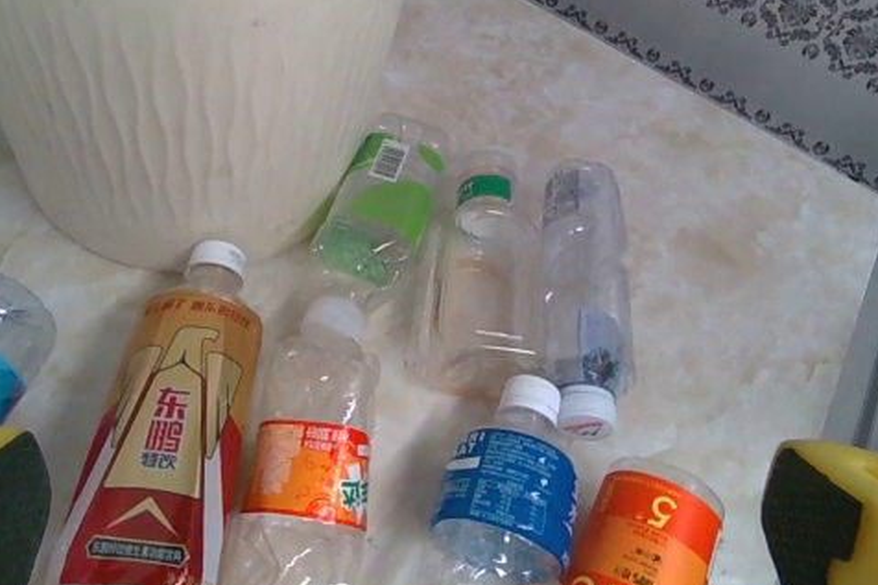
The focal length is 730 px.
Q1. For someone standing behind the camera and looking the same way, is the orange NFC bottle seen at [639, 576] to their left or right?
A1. Right

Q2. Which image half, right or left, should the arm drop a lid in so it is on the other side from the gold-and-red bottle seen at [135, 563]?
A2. Right

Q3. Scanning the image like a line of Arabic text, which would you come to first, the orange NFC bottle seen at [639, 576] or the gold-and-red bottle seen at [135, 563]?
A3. The orange NFC bottle

